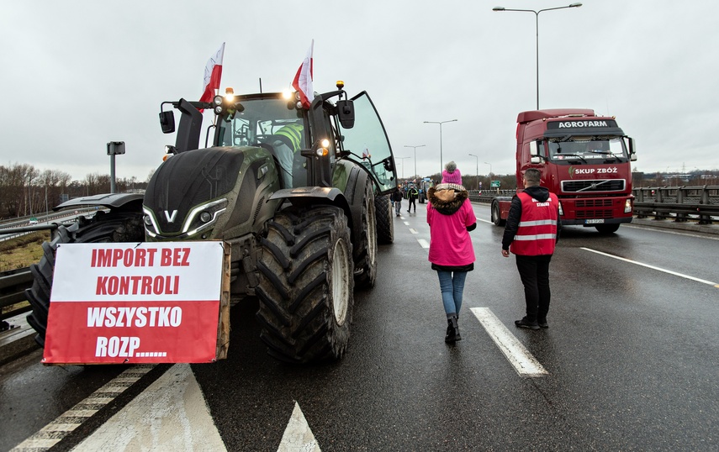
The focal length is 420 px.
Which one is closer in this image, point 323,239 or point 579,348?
point 323,239

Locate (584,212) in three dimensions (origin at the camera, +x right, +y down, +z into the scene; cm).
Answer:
(606, -35, 1141)

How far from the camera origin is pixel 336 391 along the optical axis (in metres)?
3.16

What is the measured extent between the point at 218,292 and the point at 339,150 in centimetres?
338

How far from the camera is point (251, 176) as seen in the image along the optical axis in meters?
3.81

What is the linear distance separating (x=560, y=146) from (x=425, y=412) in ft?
34.3

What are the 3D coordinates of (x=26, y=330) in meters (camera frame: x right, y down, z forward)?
(-3.50, 1.10, 4.47)

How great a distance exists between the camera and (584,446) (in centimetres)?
244

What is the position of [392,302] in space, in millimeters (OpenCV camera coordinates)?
(444, 1030, 5746)

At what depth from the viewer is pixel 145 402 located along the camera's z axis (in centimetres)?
304

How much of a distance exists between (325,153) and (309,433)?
106 inches

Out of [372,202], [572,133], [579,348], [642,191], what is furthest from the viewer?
[642,191]

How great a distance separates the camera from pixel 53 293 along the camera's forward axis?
3068 millimetres

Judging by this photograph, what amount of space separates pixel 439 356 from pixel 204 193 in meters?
2.45

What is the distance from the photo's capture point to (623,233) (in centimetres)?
1309

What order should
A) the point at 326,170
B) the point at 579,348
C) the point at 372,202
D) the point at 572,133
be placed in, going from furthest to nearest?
the point at 572,133, the point at 372,202, the point at 326,170, the point at 579,348

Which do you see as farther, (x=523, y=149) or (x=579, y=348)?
(x=523, y=149)

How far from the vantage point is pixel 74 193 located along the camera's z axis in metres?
67.3

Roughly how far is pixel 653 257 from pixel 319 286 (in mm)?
8454

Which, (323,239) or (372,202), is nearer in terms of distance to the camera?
(323,239)

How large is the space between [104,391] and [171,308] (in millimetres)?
921

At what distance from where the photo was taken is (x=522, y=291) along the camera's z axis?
621cm

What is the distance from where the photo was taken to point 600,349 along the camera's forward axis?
12.8 ft
